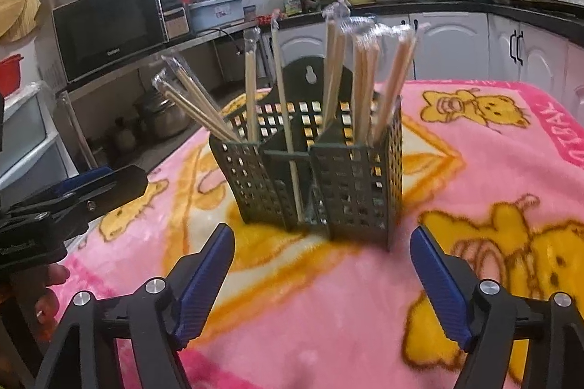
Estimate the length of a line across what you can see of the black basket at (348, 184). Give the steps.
True size ~ 15.2 cm
Edge pixels: (294, 229), (322, 82)
Size in the image = sqrt((322 - 294)**2 + (229 - 82)**2) = 150 px
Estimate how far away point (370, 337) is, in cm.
17.4
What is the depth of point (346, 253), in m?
0.25
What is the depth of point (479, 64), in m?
1.22
